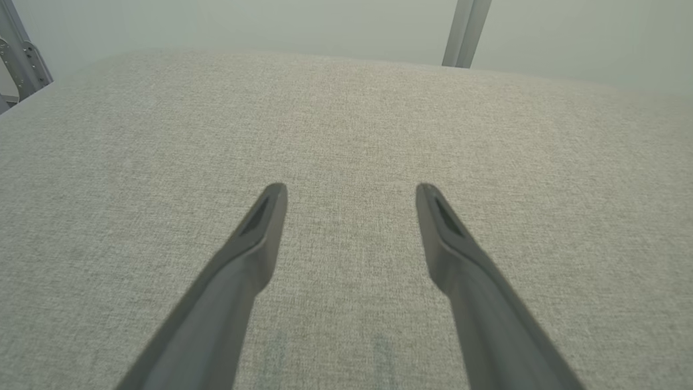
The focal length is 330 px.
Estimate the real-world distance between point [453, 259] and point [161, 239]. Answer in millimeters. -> Estimated: 170 mm.
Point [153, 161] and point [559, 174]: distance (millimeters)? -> It comes to 300 mm.
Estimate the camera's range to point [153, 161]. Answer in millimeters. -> Close to 229 mm.
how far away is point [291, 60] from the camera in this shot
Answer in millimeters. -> Point [291, 60] sits about 386 mm away.
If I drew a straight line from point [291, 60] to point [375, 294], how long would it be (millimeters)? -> The distance is about 316 mm.
